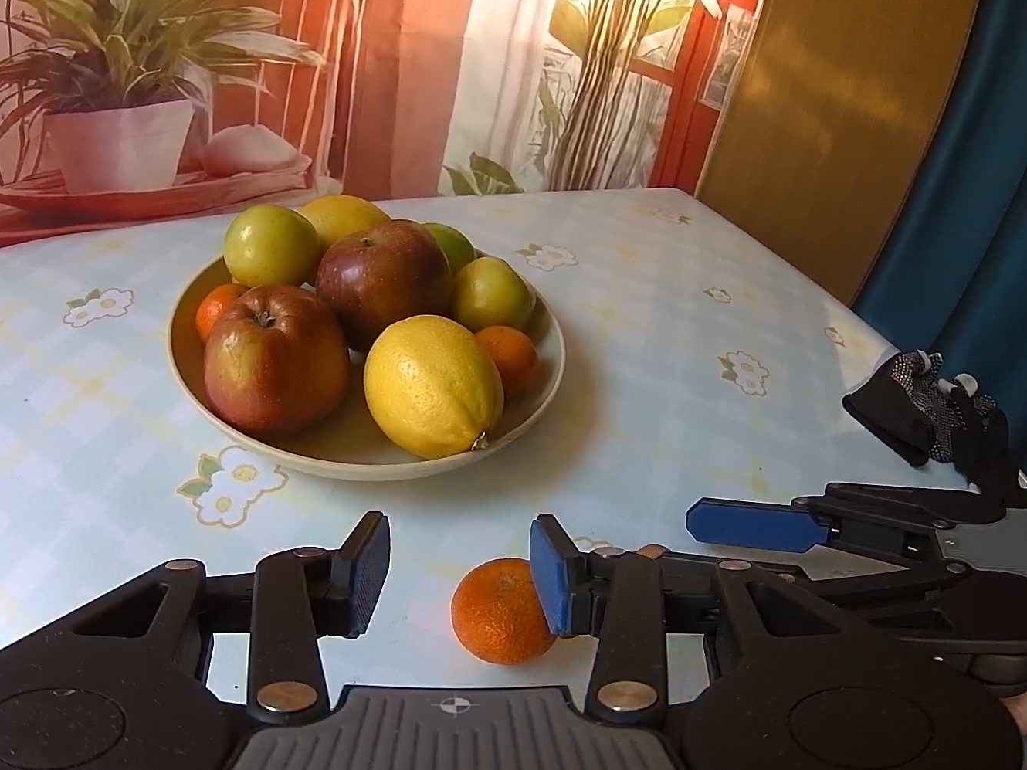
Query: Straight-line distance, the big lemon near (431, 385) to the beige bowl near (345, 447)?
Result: 5.6 centimeters
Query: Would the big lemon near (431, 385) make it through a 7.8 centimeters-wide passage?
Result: Yes
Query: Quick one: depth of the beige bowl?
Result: 24.3 centimeters
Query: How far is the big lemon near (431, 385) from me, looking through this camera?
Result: 21.3 centimeters
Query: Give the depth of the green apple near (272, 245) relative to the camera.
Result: 25.6 centimeters
